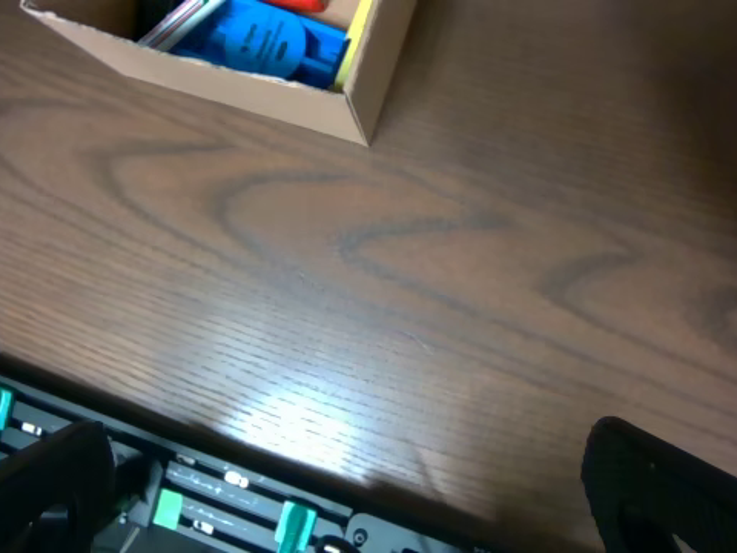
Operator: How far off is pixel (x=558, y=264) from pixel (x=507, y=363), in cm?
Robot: About 7.2 cm apart.
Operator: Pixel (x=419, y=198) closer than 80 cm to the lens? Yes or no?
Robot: Yes
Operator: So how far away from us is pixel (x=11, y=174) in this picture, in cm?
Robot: 36.4 cm, roughly.
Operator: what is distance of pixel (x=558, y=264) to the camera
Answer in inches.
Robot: 12.9 in from the camera.
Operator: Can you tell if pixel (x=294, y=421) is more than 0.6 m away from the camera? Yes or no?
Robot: No
